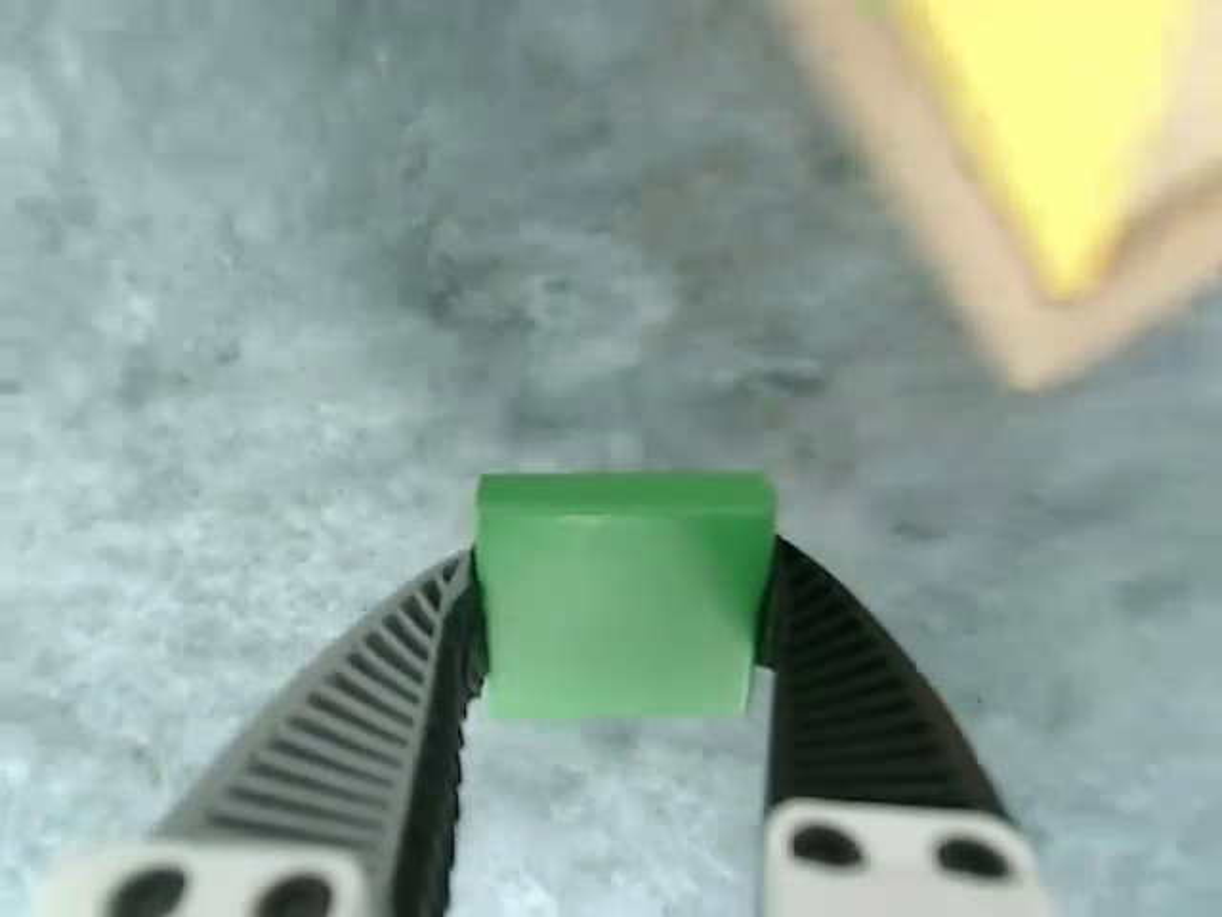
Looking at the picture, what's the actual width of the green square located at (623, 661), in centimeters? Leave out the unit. 3.8
